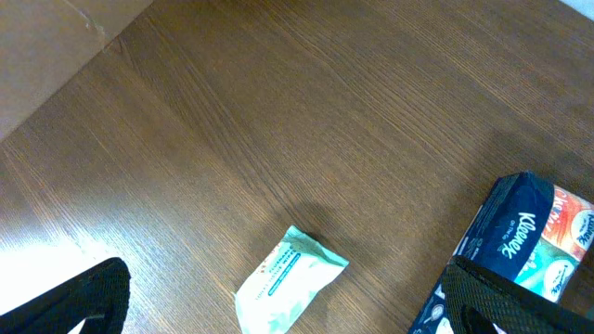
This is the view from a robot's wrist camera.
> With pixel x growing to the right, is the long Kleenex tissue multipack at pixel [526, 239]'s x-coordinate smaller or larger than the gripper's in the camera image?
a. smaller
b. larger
b. larger
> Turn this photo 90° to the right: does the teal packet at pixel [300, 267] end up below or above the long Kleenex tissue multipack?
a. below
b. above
b. above
